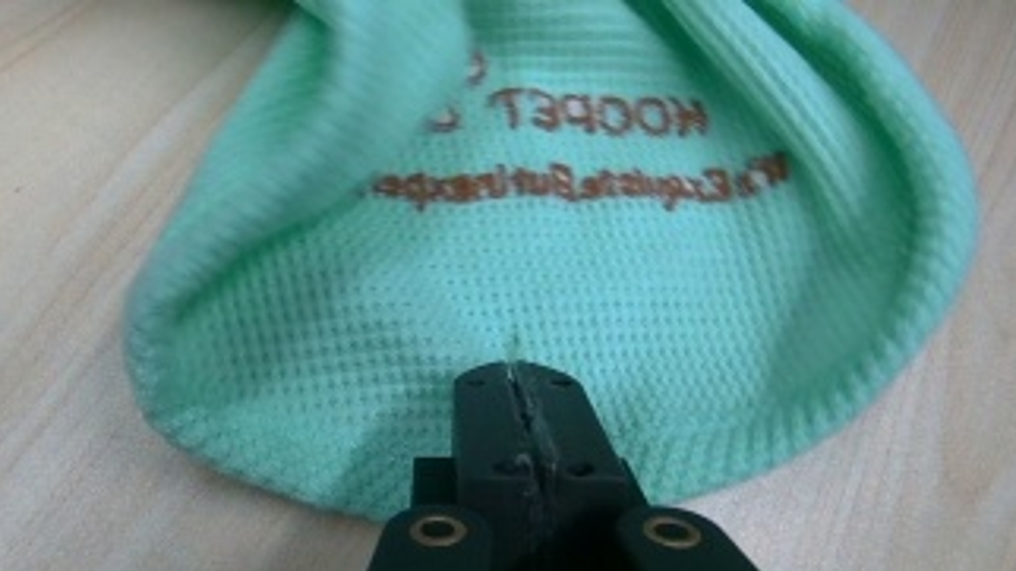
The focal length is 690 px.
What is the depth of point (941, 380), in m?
0.133
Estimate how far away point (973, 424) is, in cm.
13.1
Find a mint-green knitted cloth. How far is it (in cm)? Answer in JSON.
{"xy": [629, 194], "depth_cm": 11.4}
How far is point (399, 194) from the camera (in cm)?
10.8
